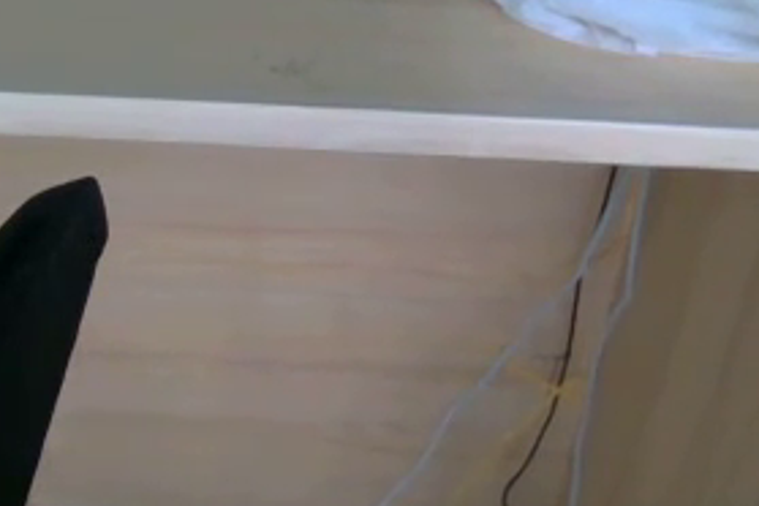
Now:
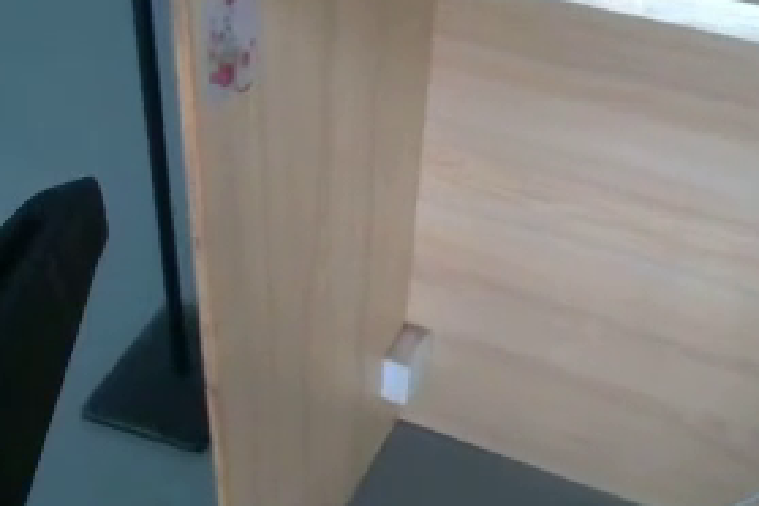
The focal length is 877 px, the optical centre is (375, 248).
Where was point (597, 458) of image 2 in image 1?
[250, 488]
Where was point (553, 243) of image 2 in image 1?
[124, 293]
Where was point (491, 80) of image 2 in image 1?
out of view
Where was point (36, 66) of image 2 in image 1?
out of view
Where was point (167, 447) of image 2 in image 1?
out of view
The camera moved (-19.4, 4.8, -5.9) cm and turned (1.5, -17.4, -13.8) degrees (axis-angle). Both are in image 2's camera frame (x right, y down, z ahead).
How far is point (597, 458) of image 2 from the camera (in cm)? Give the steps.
In image 1: (250, 488)
Lens distortion: small
Without the rotation = (250, 488) rotated by (-1.5, 17.4, 13.8) degrees = (459, 506)
Disparity in x = 459 − 597 = -138 px
Pixels from centre = 459 − 375 = 84 px
Depth = (focal length × move right − pixels from centre × move ahead) / disparity = (877 × (-19.4) − 84 × (-5.9)) / (-138) = (-17013.8 − (-495.6)) / (-138) = -16518.2 / (-138) = 119.7 cm
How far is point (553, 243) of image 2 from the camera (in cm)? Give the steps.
In image 1: (124, 293)
Lens distortion: small
Without the rotation = (124, 293) rotated by (-1.5, 17.4, 13.8) degrees = (388, 286)
Disparity in x = 388 − 553 = -165 px
Pixels from centre = 388 − 375 = 13 px
Depth = (focal length × move right − pixels from centre × move ahead) / disparity = (877 × (-19.4) − 13 × (-5.9)) / (-165) = (-17013.8 − (-76.7)) / (-165) = -16937.1 / (-165) = 102.6 cm
